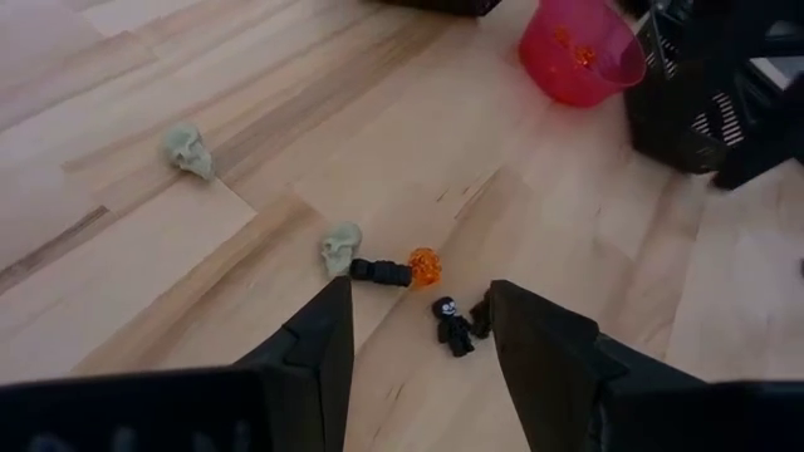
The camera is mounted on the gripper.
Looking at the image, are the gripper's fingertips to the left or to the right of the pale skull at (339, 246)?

right

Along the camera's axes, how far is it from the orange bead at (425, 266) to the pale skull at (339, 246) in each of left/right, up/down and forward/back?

4.8 cm left / 1.3 cm up / 2.1 cm back

